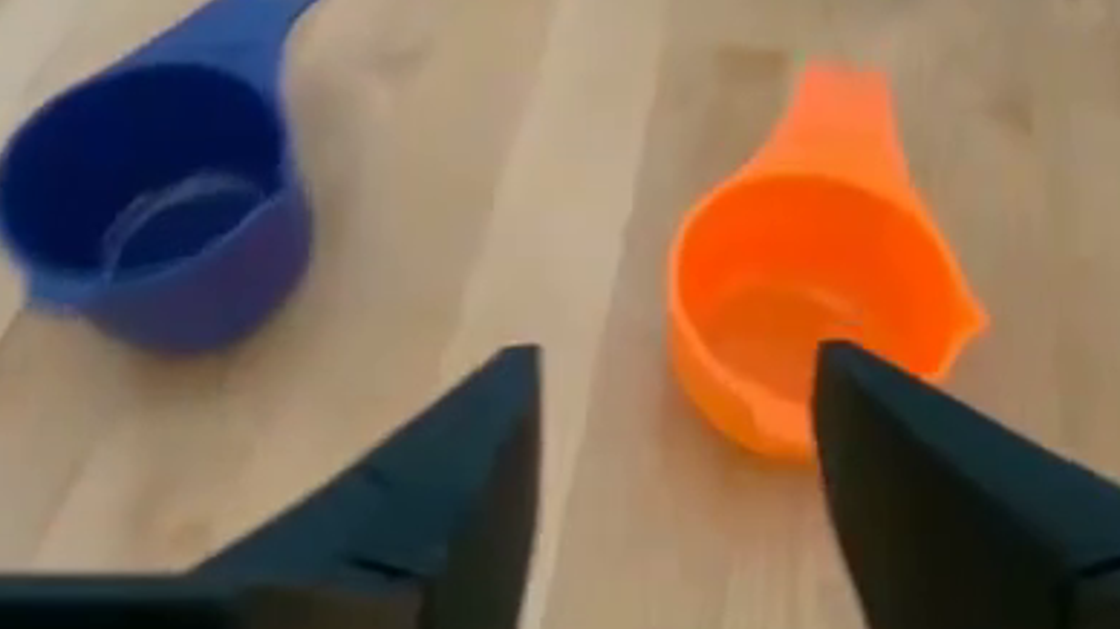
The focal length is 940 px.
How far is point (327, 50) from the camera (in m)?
0.368
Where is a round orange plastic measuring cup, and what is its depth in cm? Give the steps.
Position in the image: (809, 313)
Edge pixels: (666, 323), (930, 213)
Size in pixels = √((930 - 666)² + (323 - 213)²) = 286 px
Actual size ≈ 8.3 cm
Distance = focal length · actual size / size in pixels = 940 · 8.3 / 286 = 27.3 cm
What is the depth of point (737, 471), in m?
0.270
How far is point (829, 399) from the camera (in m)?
0.098
